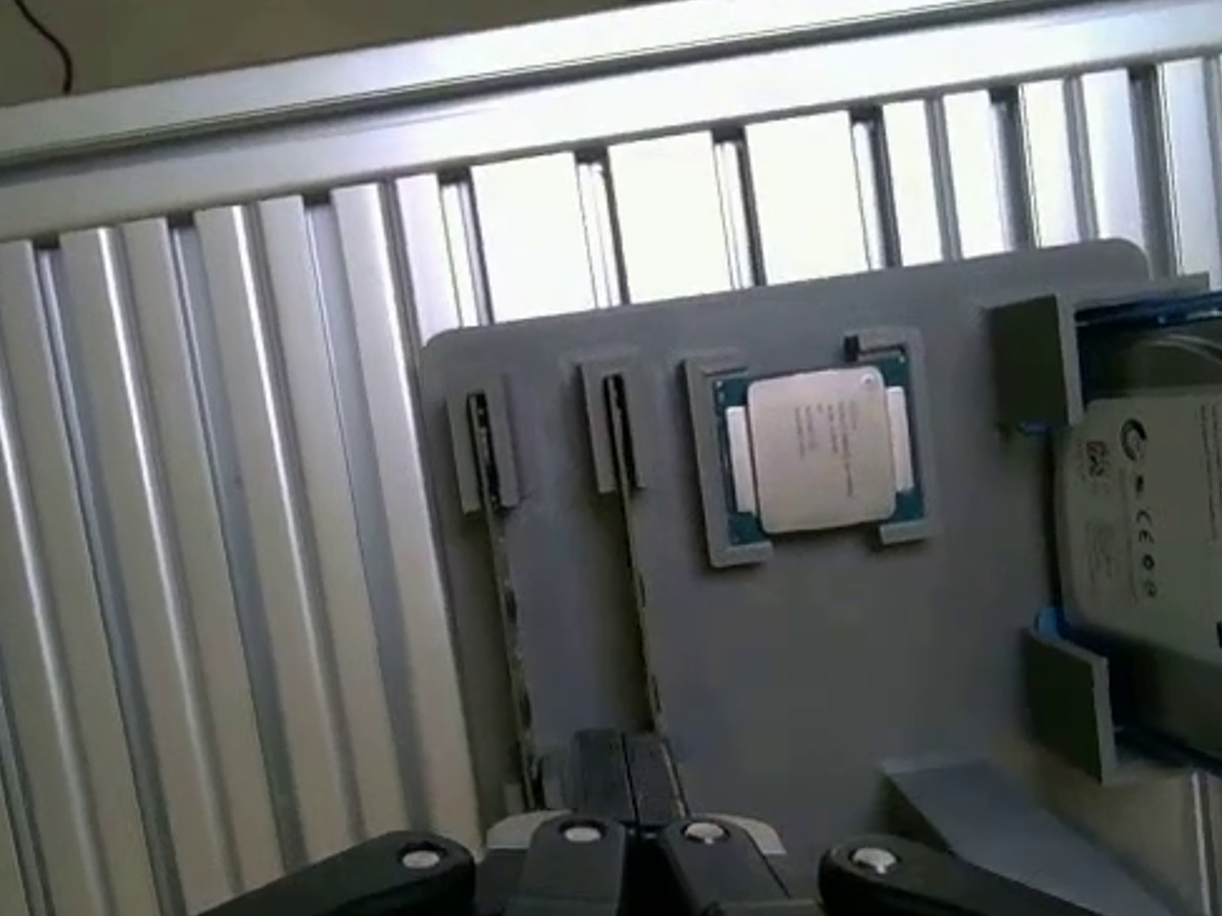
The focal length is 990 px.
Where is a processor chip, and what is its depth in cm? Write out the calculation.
Pixel: (829, 473)
Edges: (818, 373), (839, 525)
Size in the image = sqrt((839 - 818)^2 + (525 - 373)^2) = 153 px
Real size: about 4.2 cm
Distance = focal length * real size / size in the image = 990 * 4.2 / 153 = 27.2 cm
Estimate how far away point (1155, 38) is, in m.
0.279
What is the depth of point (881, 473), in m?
0.268
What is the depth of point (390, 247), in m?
0.285
